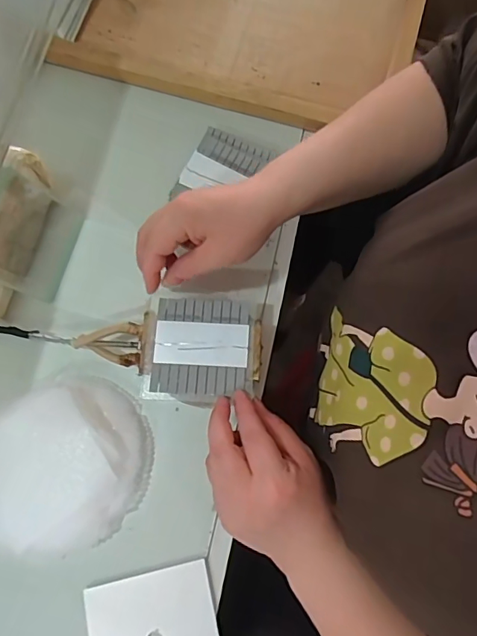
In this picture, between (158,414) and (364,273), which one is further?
(158,414)

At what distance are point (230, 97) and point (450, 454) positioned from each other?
387 millimetres

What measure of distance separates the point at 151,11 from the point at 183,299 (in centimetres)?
35.9

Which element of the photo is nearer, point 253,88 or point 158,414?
point 158,414

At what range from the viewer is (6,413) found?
0.395m

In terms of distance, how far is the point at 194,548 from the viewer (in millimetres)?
400

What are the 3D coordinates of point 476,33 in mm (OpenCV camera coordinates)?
(179, -214, 333)

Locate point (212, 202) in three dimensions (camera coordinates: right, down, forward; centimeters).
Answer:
(-1.9, -8.6, 33.7)

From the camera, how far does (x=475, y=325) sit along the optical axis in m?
0.251

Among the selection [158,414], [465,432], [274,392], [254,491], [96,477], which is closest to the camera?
[465,432]

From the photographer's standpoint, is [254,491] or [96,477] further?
[96,477]

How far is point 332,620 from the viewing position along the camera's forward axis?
34.6 centimetres

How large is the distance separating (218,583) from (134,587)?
6.8cm

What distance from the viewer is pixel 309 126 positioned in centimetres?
47.2

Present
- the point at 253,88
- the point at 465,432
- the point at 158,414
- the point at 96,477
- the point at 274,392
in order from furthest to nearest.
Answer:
the point at 274,392 > the point at 253,88 > the point at 158,414 > the point at 96,477 > the point at 465,432

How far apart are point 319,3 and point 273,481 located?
1.649 ft

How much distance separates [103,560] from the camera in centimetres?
39.9

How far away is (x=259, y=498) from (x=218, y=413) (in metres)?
0.066

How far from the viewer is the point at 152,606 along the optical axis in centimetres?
39.2

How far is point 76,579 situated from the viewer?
1.309 feet

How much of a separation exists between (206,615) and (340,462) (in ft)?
0.592

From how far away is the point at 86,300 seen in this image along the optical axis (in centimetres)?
44.3

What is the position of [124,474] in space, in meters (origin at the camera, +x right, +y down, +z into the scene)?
(-0.091, 0.124, 0.386)
